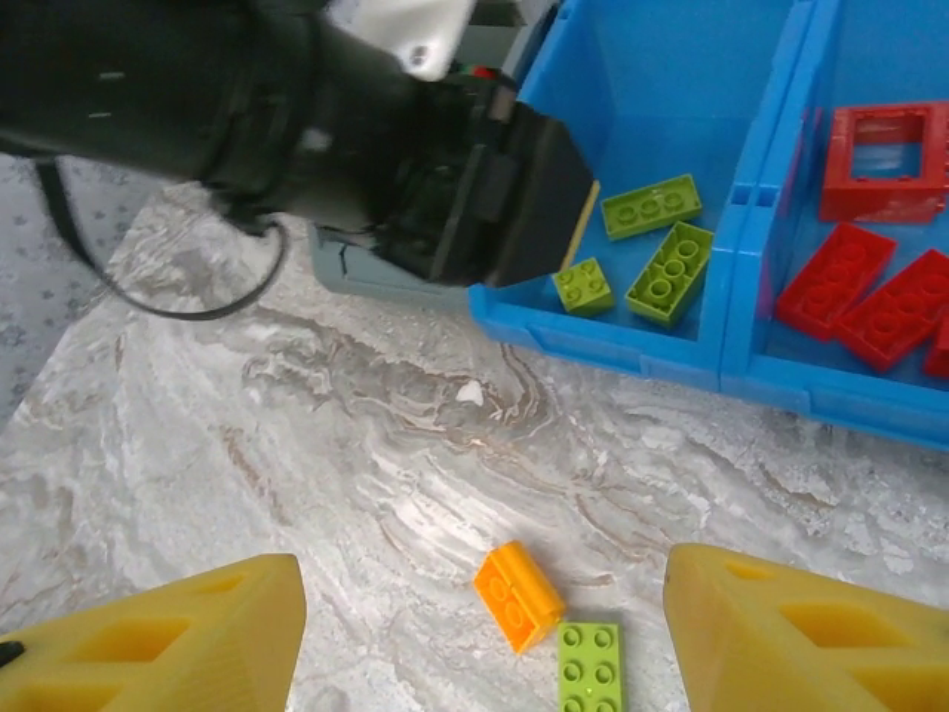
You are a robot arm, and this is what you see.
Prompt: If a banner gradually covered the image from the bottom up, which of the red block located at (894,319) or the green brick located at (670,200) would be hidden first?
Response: the red block

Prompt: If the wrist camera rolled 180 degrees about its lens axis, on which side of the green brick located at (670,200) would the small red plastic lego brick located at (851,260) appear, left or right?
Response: left

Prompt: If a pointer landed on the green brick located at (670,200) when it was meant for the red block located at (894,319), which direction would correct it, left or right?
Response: right

